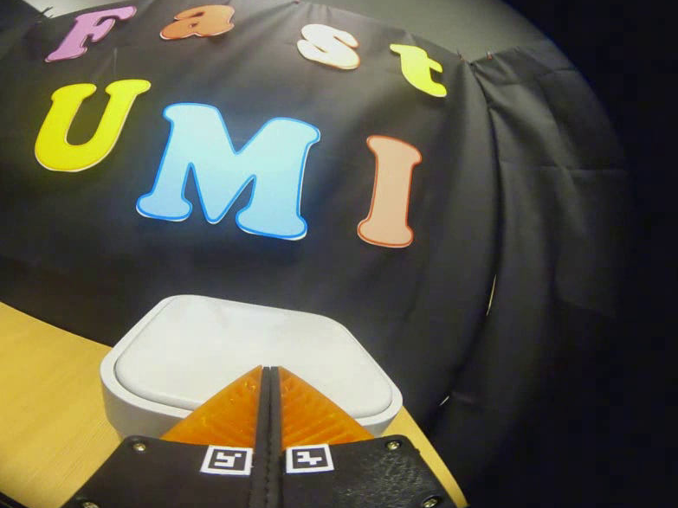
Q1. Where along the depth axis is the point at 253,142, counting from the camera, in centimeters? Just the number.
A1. 52.5

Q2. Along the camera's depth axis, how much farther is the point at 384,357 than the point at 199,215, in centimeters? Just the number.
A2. 18.4

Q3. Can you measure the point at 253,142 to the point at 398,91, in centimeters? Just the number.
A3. 46.9

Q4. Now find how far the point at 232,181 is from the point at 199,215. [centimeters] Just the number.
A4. 10.4

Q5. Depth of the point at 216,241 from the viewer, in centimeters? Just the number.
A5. 51.7

